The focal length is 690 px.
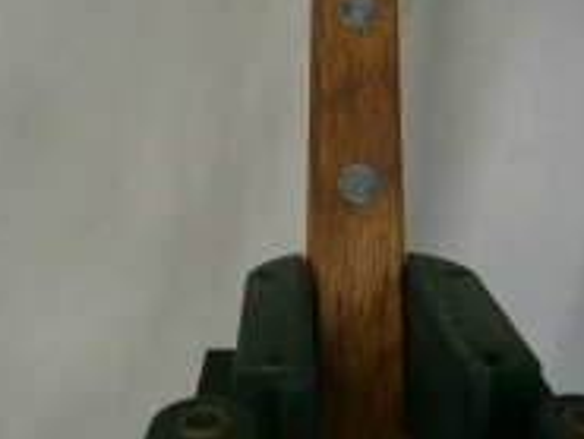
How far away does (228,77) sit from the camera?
0.170m

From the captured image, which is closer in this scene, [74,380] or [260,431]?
[260,431]

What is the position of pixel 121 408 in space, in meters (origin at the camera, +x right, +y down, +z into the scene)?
(-0.039, 0.043, 0.154)

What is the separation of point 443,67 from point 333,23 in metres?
0.083

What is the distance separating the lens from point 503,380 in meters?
0.067

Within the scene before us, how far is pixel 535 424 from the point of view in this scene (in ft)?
0.216

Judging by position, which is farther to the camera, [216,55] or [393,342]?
[216,55]

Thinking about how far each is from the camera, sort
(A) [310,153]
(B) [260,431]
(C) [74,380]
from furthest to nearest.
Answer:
(C) [74,380]
(A) [310,153]
(B) [260,431]

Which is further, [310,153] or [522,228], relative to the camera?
[522,228]

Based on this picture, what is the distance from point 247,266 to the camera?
159 mm

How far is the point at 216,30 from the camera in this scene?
17.2 cm

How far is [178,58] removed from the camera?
171 millimetres

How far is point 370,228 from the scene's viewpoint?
0.087 meters

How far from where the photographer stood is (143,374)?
0.510 ft

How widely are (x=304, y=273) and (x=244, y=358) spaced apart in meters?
0.022

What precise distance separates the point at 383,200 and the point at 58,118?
0.357 feet

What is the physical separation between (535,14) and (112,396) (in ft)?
0.445

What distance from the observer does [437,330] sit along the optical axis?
0.077 meters

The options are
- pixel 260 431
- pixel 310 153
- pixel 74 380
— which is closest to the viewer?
pixel 260 431

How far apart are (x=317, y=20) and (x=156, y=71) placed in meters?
0.088

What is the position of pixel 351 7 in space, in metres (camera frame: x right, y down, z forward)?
(0.008, -0.027, 0.092)

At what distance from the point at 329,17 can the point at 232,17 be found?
87 mm

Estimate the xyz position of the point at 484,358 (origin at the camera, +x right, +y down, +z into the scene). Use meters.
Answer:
(0.020, 0.014, 0.069)
